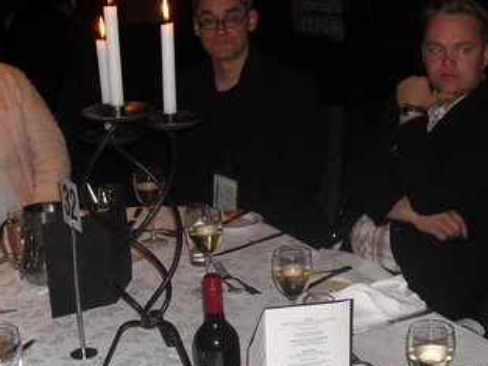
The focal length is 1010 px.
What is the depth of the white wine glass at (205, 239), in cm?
230.3
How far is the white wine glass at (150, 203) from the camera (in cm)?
259.4
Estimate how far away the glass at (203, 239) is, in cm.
230.3
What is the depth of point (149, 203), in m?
2.554
